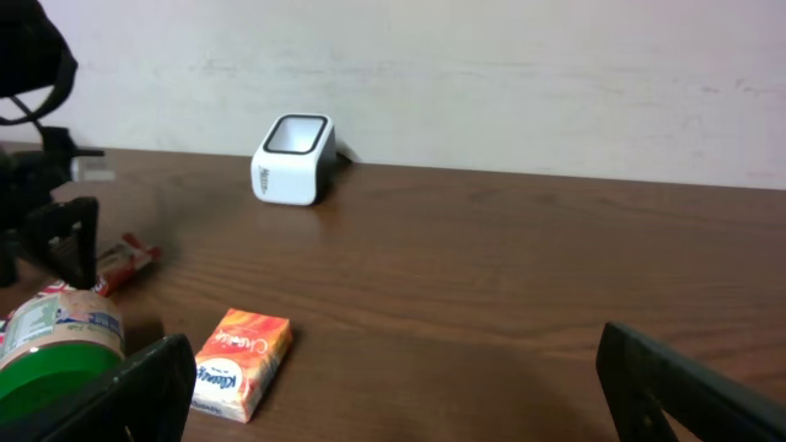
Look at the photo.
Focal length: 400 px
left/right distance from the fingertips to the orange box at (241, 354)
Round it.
left: 10 centimeters
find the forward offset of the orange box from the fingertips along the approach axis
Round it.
about 14 centimeters
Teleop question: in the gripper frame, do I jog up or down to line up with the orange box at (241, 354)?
down
